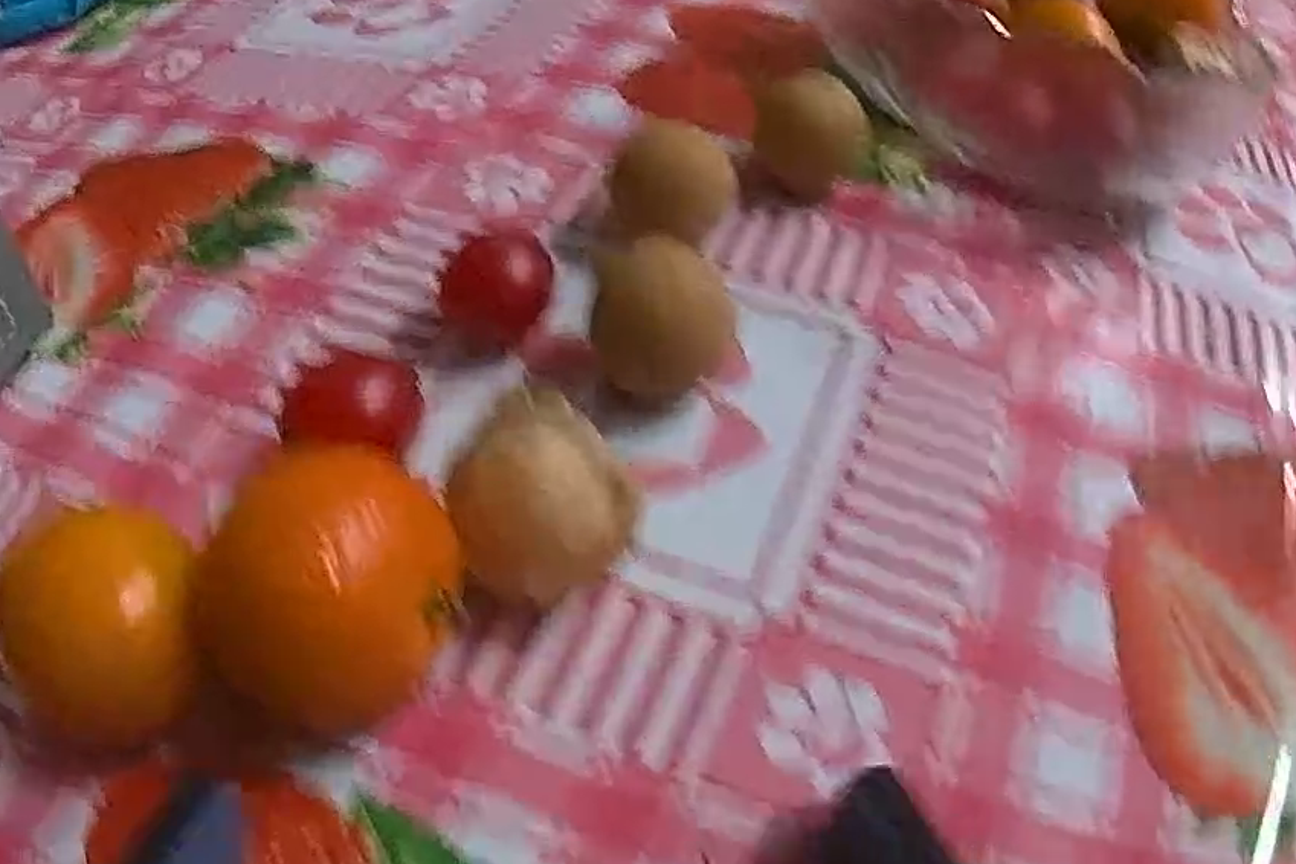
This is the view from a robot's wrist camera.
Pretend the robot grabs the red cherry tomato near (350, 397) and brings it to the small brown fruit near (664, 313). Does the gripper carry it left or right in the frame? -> Right.
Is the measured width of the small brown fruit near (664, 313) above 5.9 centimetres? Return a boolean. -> False
